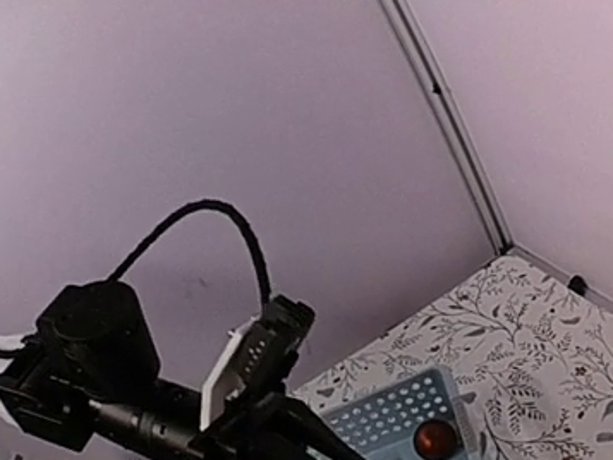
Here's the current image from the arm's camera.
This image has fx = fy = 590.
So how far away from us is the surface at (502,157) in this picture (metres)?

It's roughly 0.79 metres from the lens.

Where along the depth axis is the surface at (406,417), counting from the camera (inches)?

About 25 inches from the camera.

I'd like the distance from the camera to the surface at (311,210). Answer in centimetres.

86 centimetres or so.

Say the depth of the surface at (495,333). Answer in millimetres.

About 743 millimetres.

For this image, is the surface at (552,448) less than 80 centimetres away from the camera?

Yes

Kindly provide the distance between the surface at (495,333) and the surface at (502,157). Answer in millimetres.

Around 247 millimetres.

